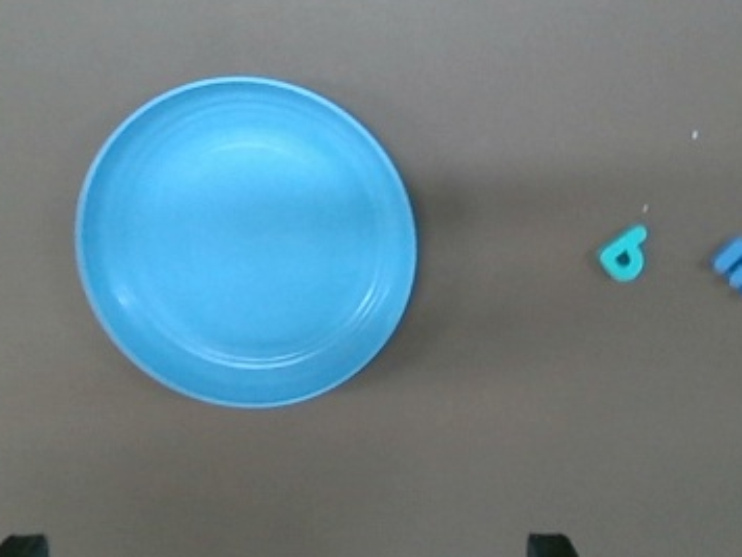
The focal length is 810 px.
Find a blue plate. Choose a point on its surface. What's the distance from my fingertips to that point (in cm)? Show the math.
Where the fingertips would meet: at (291, 552), depth ≈ 16.4 cm
Blue plate: at (249, 243), depth ≈ 48.6 cm
Forward = object depth - fingertip depth = 48.6 - 16.4 = 32.2 cm
Right of the fingertips ≈ -4.5 cm
Down from the fingertips ≈ -6.5 cm
Straight-line distance = sqrt(forward^2 + right^2 + down^2) = sqrt(32.2^2 + (-4.5)^2 + (-6.5)^2) = 33.2 cm
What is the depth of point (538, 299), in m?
0.50
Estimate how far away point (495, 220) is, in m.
0.48
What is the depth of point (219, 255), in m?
0.49
